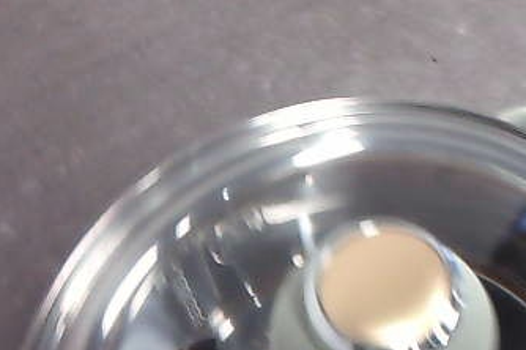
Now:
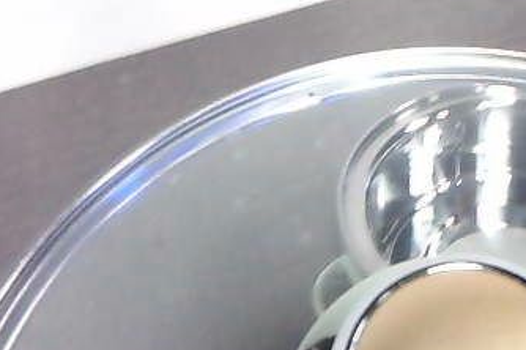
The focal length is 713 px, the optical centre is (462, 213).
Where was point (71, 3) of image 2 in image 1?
out of view
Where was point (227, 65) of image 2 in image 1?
out of view
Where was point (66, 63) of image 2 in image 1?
out of view
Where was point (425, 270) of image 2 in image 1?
moved
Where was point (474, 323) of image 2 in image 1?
moved
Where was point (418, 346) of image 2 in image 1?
moved
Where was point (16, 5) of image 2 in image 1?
out of view
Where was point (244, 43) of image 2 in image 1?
out of view
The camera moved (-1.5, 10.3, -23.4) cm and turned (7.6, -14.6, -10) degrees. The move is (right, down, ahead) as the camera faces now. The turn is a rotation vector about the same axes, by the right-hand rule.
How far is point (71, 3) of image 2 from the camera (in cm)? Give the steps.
Same point in image 1: out of view, so can't triangulate
Estimated depth: about 75.4 cm
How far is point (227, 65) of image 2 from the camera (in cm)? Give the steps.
Same point in image 1: out of view, so can't triangulate
Estimated depth: about 80.8 cm
